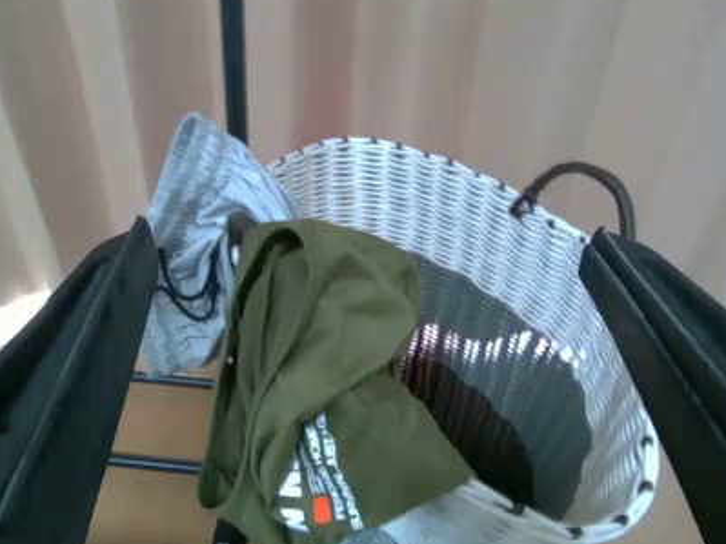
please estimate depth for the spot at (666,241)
96.1 cm

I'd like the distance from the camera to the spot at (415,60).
76.1 cm

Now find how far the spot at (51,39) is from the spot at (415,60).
46.6 cm

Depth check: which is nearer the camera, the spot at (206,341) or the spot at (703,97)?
The spot at (206,341)

